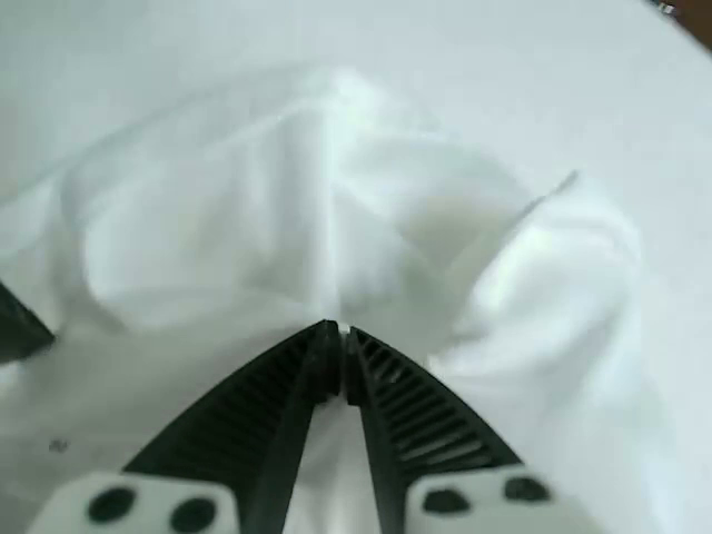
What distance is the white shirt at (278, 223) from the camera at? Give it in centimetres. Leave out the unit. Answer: 15.8
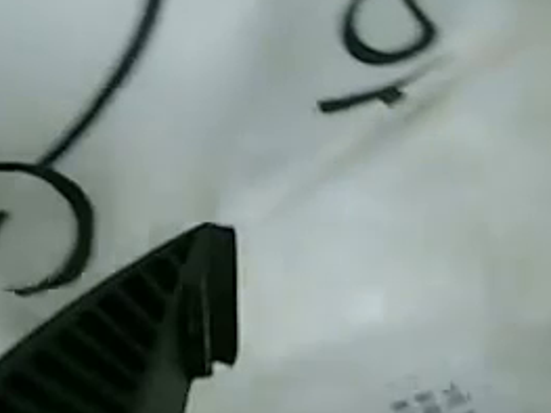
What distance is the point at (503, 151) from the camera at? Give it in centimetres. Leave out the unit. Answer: 18.0
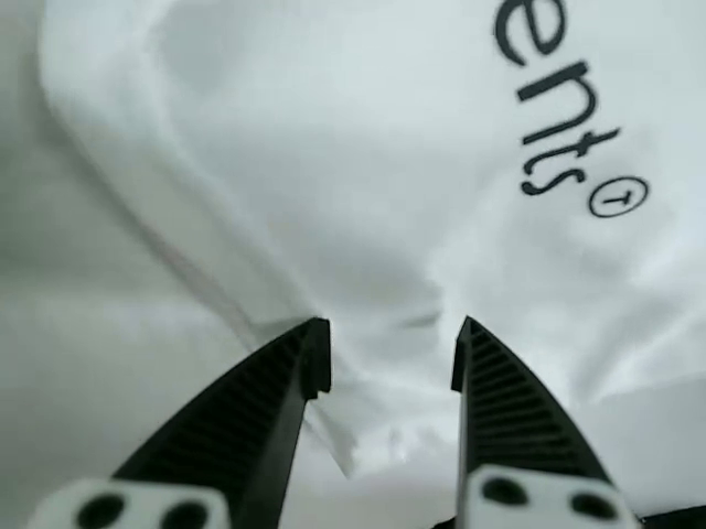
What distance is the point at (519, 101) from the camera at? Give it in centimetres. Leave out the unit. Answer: 11.3
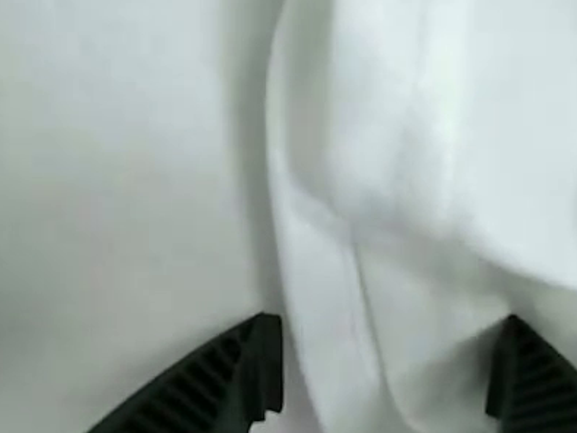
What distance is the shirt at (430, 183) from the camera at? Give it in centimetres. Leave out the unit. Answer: 10.7
